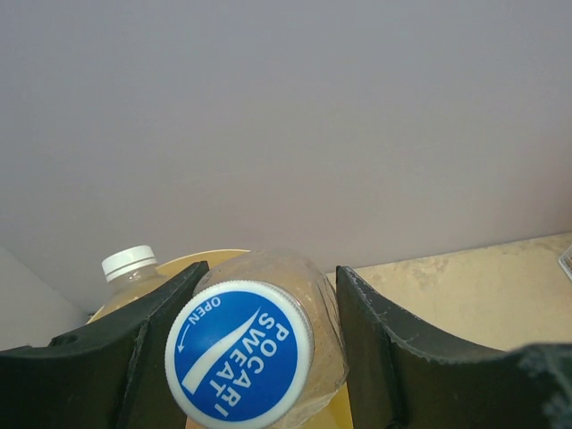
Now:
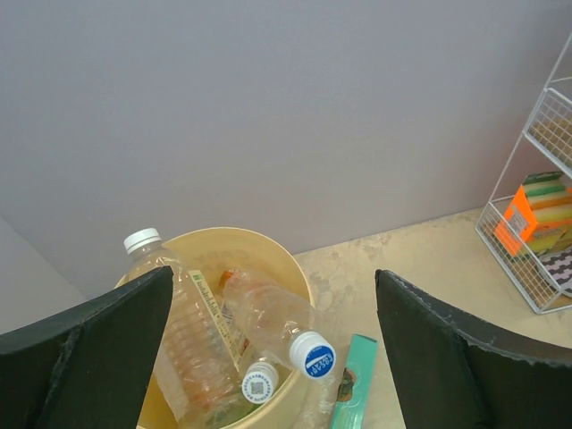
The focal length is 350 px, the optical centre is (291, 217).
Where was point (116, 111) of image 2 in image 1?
[110, 76]
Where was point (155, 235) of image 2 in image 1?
[149, 256]
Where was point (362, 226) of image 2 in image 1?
[414, 246]
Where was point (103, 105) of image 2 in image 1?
[91, 67]
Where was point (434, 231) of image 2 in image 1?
[503, 258]
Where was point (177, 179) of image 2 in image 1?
[190, 174]
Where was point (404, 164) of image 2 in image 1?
[483, 174]
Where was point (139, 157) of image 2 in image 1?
[141, 142]
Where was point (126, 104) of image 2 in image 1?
[123, 66]
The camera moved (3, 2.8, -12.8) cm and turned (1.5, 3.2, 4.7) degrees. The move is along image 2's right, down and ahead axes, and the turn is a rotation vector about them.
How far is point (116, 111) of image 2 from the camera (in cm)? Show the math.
Same point in image 1: (110, 76)
Lens distortion: small
With the camera's turn undone = (110, 76) rotated by (-1.5, -3.2, -4.7) degrees = (75, 99)
Disparity in x = 75 − 116 = -41 px
Pixels from centre = 75 − 291 = -216 px
Depth = (focal length × move right − pixels from centre × move ahead) / disparity = (350 × 3 − (-216) × (-12.8)) / (-41) = (1050 − 2764.8) / (-41) = -1714.8 / (-41) = 41.8 cm
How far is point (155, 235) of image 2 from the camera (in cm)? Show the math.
Same point in image 1: (149, 256)
Lens distortion: small
With the camera's turn undone = (149, 256) rotated by (-1.5, -3.2, -4.7) degrees = (129, 279)
Disparity in y = 279 − 235 = 44 px
Pixels from centre = 279 − 217 = 62 px
Depth = (focal length × move down − pixels from centre × move ahead) / disparity = (350 × 2.8 − 62 × (-12.8)) / 44 = (980 − (-793.6)) / 44 = 1773.6 / 44 = 40.3 cm
